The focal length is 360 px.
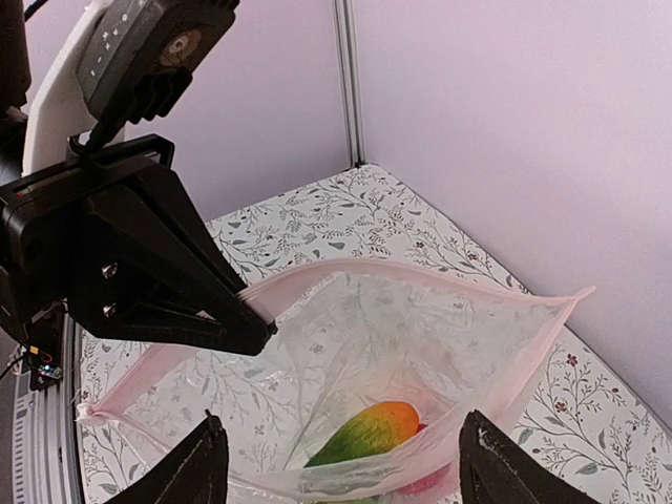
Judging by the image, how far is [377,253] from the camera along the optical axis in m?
0.600

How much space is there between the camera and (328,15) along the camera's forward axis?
25.11 inches

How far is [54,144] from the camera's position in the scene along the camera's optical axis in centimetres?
9.5

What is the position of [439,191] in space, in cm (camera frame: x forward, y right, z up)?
(65.0, 19.2, 10.9)

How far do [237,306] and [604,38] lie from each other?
0.414 m

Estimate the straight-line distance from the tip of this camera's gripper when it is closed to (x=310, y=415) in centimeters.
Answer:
34.4

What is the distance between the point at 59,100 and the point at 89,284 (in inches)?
2.60

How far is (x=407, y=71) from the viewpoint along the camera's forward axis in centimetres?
57.8

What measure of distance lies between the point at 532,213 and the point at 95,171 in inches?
20.13

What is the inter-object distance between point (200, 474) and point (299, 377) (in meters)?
0.387

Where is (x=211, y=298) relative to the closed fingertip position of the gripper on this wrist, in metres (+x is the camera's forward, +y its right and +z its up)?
(0.022, -0.044, 0.036)

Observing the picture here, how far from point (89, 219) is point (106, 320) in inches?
1.77

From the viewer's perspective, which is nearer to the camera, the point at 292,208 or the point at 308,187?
the point at 292,208

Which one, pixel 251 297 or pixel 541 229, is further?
pixel 541 229

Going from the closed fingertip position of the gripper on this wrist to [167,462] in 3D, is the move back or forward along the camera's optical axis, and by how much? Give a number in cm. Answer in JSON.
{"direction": "back", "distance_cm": 2.8}

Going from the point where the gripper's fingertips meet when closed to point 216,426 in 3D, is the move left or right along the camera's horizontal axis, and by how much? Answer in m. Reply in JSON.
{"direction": "left", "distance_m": 0.035}

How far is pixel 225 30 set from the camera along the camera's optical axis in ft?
0.327

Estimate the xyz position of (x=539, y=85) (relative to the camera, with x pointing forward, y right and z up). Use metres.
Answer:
(0.363, 0.250, 0.203)

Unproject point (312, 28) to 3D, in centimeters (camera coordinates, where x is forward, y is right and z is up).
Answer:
(64.4, -5.2, 45.7)

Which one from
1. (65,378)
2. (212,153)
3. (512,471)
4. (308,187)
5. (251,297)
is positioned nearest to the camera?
(512,471)

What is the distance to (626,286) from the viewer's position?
1.128ft

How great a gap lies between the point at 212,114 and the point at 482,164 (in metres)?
0.517

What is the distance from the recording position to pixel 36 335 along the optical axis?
1.512 ft

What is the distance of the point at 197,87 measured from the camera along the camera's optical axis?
23.96 inches

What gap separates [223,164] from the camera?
2.386 ft

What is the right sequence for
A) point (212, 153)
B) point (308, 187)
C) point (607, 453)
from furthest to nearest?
1. point (308, 187)
2. point (212, 153)
3. point (607, 453)

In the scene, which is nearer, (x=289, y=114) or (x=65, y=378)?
(x=65, y=378)
